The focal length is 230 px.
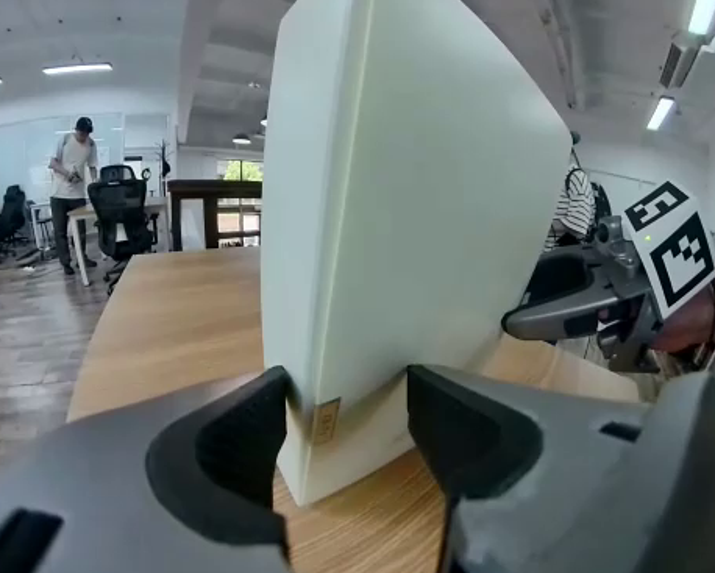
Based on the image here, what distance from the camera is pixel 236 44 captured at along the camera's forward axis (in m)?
2.457

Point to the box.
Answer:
[417,188]

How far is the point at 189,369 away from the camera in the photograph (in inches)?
11.75

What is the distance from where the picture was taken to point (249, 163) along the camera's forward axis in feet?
18.877

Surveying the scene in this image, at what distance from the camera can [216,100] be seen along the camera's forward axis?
443.1 cm

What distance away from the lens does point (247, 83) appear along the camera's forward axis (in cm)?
385.6

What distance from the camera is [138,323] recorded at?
1.148ft

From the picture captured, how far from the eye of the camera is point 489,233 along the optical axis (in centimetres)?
10.4

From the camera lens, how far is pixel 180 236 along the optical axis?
0.821 metres

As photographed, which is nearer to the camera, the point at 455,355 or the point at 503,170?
the point at 503,170

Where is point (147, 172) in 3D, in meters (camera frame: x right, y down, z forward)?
(-3.061, -1.574, 2.425)

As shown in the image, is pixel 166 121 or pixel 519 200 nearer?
pixel 519 200

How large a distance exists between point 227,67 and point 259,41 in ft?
3.615

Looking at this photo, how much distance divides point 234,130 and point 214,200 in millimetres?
6597

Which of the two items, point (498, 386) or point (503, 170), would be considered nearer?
point (498, 386)

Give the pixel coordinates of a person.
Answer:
(77, 180)

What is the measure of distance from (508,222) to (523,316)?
101mm

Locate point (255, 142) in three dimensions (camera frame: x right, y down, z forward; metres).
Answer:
(-2.910, -4.055, 5.569)

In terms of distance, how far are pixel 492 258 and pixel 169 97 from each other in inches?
234.27
